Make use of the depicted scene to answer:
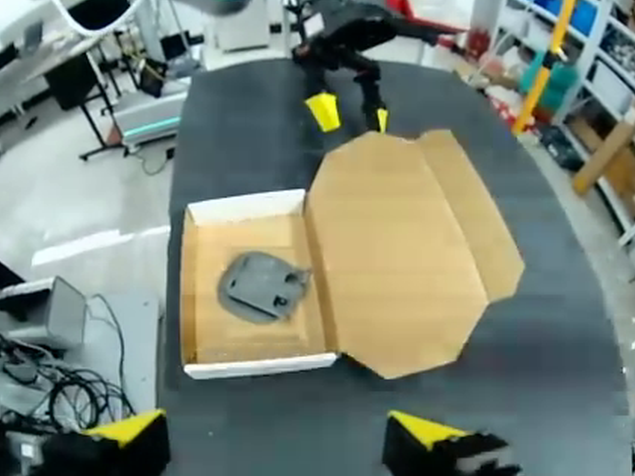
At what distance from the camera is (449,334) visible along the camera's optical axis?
0.778 ft

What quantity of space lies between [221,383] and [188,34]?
2066 mm

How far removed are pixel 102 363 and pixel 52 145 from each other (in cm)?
203.4

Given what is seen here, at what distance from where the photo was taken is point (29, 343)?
0.70 m

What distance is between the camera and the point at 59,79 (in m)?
1.77

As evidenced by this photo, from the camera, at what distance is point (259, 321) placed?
1.051 feet

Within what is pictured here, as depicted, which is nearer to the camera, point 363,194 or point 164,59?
point 363,194

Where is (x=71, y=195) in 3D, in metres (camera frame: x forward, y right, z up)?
(1.454, -1.418, 0.326)

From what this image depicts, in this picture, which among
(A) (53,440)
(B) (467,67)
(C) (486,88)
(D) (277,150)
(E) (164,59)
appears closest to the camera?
(A) (53,440)

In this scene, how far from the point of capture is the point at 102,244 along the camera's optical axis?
1.26 meters

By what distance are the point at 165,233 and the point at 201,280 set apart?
3.640 feet

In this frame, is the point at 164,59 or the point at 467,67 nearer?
the point at 164,59

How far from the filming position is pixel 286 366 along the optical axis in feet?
0.92

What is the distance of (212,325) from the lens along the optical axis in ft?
1.04

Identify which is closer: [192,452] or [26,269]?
[192,452]

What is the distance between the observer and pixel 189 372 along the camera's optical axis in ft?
0.84

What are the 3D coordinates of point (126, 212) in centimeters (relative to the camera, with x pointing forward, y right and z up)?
(137.6, -94.0, 16.4)

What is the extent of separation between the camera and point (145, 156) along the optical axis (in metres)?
1.61

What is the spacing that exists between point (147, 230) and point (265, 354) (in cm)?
125.6

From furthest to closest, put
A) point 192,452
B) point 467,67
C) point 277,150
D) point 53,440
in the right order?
point 467,67 → point 277,150 → point 192,452 → point 53,440

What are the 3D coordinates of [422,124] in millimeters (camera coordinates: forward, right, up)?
(566, 206, 225)

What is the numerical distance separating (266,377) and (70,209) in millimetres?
1760

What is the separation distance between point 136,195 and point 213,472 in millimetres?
1534
